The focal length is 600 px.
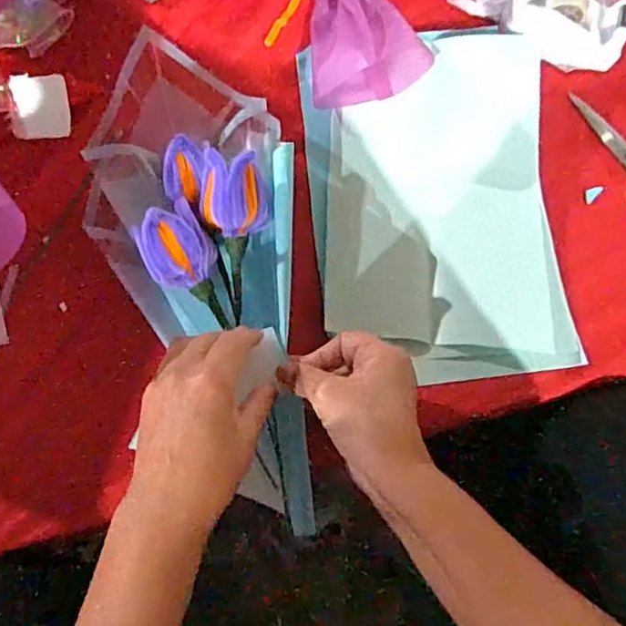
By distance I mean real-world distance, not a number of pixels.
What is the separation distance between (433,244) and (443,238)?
0.010 metres

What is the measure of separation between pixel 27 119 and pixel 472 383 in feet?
1.347

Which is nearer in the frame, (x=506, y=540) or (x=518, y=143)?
(x=506, y=540)

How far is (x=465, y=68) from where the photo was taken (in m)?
0.549

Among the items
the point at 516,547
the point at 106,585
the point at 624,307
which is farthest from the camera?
the point at 624,307

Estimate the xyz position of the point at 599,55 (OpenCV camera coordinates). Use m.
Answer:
(0.248, -0.231, 0.573)

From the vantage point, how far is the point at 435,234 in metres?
0.526

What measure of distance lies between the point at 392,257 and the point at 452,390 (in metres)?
0.116

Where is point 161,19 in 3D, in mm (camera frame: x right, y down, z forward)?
(-144, -276, 539)

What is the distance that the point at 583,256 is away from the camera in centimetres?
53.8

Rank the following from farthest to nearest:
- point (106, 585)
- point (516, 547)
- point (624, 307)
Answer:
point (624, 307), point (516, 547), point (106, 585)

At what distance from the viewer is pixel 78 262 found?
47.9 centimetres

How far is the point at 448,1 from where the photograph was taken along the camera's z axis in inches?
22.99

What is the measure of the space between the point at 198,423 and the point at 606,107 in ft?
1.588

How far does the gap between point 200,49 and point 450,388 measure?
0.373m

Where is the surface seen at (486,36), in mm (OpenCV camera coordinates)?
(148, -246, 553)

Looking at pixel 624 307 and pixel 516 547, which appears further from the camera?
pixel 624 307

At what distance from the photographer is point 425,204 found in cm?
53.2

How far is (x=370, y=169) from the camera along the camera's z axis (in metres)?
0.532

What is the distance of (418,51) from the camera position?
0.513 m

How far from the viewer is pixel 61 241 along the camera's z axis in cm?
47.6

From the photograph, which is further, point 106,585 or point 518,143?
point 518,143

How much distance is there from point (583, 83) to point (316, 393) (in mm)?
404
